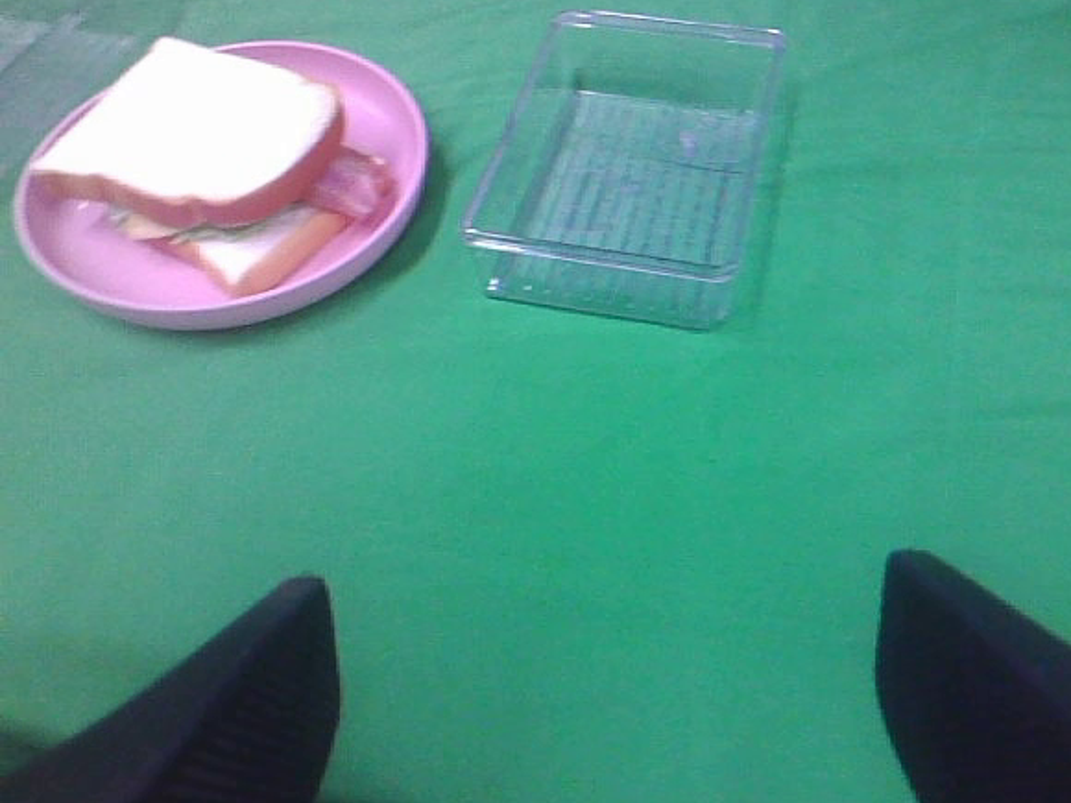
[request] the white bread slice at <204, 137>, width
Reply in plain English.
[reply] Somewhere near 0.126 meters.
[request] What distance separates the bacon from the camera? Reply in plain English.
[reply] About 0.487 meters from the camera.
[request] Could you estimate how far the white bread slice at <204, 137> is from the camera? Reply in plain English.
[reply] The white bread slice at <204, 137> sits about 0.466 meters away.
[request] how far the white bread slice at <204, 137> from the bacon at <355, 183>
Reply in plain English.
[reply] Roughly 0.075 meters in a straight line.
